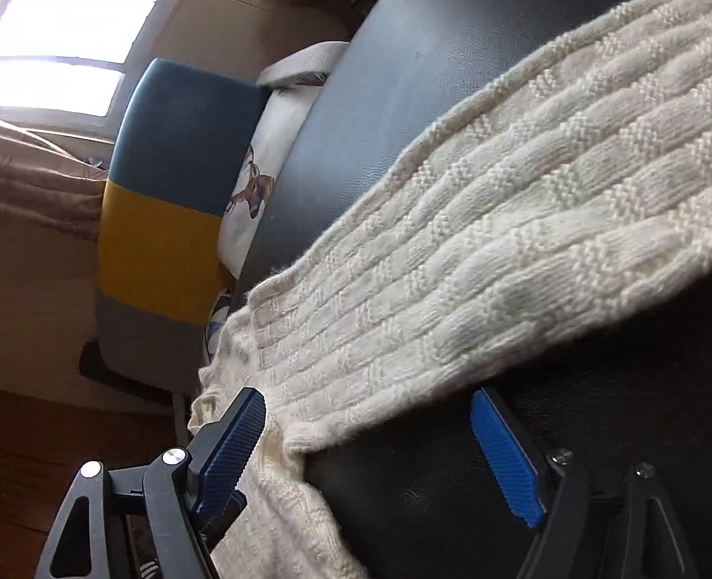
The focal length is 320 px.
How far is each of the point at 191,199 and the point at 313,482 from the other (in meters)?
0.827

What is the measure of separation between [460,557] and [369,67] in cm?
34.8

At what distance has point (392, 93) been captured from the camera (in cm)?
20.1

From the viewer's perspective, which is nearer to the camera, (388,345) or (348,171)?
(388,345)

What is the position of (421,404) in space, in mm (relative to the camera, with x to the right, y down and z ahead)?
(27, 49, 128)

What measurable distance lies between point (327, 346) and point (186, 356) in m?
1.044

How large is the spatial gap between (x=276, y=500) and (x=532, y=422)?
173 millimetres

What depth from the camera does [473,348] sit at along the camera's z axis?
0.353 feet

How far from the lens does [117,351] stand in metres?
0.950

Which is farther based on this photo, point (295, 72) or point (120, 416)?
point (120, 416)

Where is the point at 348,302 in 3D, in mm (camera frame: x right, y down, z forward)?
(-4, 7, 179)

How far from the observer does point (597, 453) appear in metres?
0.070

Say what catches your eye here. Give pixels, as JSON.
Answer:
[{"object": "sleeve", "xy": [529, 229]}]

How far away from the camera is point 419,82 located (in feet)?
0.588

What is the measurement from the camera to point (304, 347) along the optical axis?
211 mm

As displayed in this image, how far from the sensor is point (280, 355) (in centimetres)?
24.0

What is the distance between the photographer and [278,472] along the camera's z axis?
19.2 centimetres
